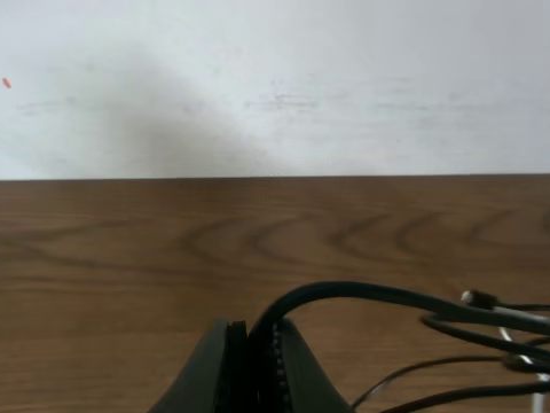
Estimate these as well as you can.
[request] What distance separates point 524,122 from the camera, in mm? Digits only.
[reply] 505
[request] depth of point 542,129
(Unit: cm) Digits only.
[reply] 52.2
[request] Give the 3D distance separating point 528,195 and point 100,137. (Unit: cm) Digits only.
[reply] 63.0
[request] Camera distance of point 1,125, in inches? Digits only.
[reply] 15.6
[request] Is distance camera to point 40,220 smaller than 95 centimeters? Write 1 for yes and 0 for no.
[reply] 1
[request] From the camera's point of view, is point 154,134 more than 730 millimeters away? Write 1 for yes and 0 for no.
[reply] 0
